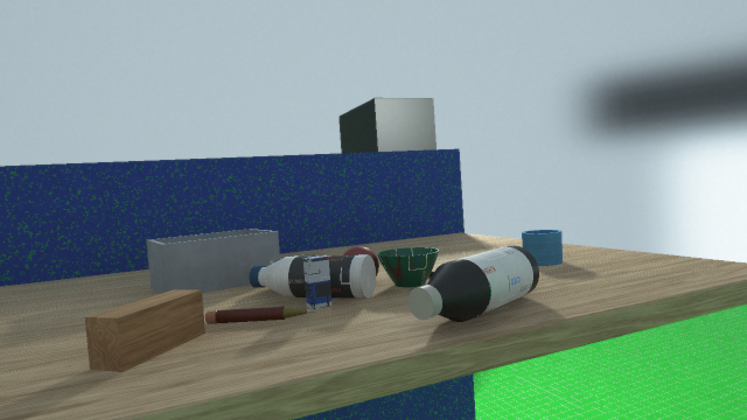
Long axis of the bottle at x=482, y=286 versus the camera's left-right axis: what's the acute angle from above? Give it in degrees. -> 46
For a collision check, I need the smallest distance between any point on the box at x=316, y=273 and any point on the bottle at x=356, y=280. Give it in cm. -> 0.6
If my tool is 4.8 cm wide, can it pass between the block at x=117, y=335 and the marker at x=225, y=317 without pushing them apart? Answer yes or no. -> no
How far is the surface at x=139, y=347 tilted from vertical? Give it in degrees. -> 0
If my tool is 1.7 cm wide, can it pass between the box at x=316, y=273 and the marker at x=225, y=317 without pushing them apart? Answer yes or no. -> yes
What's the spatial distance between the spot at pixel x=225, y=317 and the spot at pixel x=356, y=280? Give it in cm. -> 15.7
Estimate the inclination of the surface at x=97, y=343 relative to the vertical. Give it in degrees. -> 0
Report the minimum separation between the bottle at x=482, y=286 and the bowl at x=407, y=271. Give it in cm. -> 8.8
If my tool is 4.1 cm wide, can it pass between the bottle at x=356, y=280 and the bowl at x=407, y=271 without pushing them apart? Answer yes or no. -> no
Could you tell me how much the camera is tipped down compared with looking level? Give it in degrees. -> 3
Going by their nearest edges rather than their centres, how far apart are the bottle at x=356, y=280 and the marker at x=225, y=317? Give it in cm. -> 6.8
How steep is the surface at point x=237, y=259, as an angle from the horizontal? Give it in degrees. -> 90
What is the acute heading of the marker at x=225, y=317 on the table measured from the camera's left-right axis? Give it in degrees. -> 2
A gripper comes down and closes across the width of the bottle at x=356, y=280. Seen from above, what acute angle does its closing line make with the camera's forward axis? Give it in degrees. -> 20
